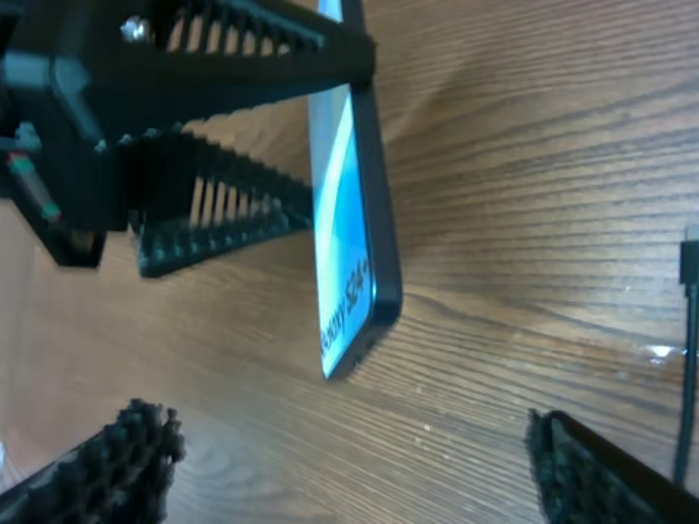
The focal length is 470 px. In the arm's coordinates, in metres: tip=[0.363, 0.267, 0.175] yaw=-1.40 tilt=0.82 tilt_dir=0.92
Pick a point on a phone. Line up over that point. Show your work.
Phone: pixel (354, 219)
Going straight down, the gripper lands at: (573, 366)
Gap right in the picture ≈ -0.021 m
Gap up in the picture ≈ 0.051 m
Picture right, in the arm's axes = (cos(yaw), sin(yaw)) = (cos(-1.40), sin(-1.40)) = (0.170, -0.985)
Picture up, in the arm's axes = (-sin(yaw), cos(yaw)) = (0.985, 0.170)
Move = gap right × picture right + gap up × picture up = -0.021 × (0.170, -0.985) + 0.051 × (0.985, 0.170) = (0.047, 0.029) m
Goal = tip + move = (0.363, 0.267) + (0.047, 0.029) = (0.410, 0.296) m
Length of the move = √(0.047² + 0.029²) = 0.055 m
Already lined up (within 0.02 m)? 0.055 ≥ 0.02, so no
